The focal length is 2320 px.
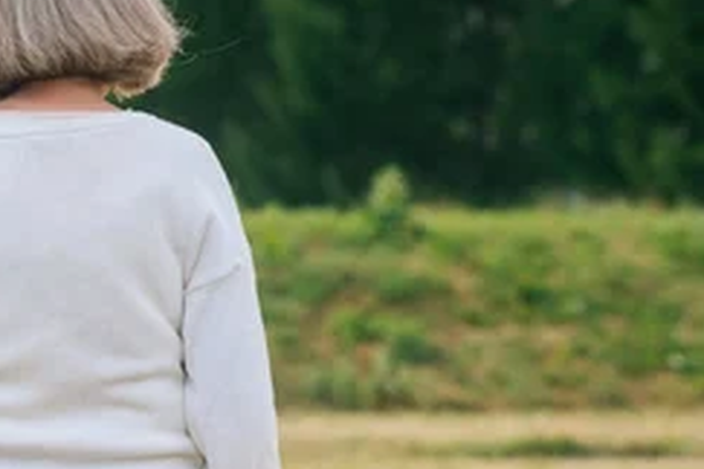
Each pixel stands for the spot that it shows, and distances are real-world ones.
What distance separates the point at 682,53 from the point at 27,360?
91.4 ft

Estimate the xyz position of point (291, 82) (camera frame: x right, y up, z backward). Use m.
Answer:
(-0.88, 2.18, -33.49)

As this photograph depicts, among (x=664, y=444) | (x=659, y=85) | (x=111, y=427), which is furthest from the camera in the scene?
(x=659, y=85)

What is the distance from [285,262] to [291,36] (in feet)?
52.2

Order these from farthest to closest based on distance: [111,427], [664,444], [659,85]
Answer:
[659,85]
[664,444]
[111,427]

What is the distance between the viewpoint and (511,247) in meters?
18.2

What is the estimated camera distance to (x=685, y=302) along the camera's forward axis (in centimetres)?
1748

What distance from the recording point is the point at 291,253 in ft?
58.1

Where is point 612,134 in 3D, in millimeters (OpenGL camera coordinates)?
(3551, 1359, -32276)

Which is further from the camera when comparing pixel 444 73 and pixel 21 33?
pixel 444 73

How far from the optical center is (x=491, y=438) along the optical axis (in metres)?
13.9

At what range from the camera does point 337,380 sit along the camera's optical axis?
1566cm

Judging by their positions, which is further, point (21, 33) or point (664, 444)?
point (664, 444)

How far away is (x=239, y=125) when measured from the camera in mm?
34934

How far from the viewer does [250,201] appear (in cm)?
3330

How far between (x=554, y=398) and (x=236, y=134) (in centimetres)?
1886

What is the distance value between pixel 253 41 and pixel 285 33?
262cm

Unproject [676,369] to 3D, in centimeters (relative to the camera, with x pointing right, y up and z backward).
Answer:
(226, -95, -1647)

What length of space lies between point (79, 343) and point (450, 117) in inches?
1255

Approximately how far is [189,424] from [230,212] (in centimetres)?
30

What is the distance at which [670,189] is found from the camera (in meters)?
30.1

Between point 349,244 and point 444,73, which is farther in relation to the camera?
point 444,73

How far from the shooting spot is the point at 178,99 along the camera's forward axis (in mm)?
36122
